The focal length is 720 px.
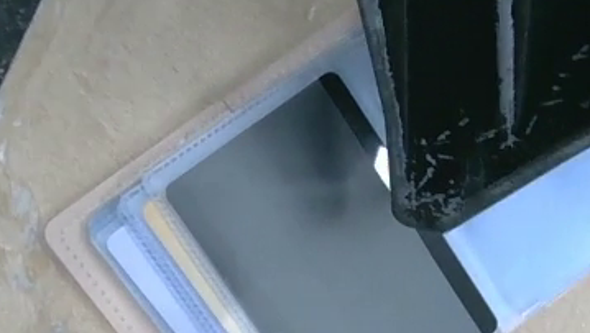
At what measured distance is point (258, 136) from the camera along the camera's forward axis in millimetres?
180

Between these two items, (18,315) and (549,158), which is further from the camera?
(18,315)

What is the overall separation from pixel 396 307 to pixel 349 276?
0.017m

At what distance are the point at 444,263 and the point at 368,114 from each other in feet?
0.153

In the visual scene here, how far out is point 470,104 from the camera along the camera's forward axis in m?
0.130

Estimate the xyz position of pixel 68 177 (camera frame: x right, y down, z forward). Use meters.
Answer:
(-0.059, 0.003, 0.184)

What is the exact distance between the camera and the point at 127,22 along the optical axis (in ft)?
0.609

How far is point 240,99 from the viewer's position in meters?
0.193

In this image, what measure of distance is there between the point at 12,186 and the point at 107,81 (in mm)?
36

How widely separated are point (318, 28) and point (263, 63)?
0.018 metres

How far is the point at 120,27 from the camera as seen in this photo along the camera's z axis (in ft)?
0.608

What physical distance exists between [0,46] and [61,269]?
0.064 metres

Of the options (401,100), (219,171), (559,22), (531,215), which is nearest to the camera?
(559,22)

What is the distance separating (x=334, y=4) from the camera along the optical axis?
197mm

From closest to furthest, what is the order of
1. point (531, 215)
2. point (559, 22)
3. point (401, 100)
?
point (559, 22) < point (401, 100) < point (531, 215)

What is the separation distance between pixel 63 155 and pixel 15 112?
0.052ft

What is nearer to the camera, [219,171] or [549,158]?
[549,158]

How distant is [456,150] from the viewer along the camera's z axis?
0.449ft

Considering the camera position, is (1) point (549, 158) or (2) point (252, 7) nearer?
(1) point (549, 158)

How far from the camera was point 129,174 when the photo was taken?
7.31 inches

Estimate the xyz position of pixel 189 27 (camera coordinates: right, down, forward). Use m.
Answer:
(-0.028, -0.037, 0.189)

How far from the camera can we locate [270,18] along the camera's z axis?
0.194m

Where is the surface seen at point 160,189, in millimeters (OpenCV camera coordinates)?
(-34, 6, 177)
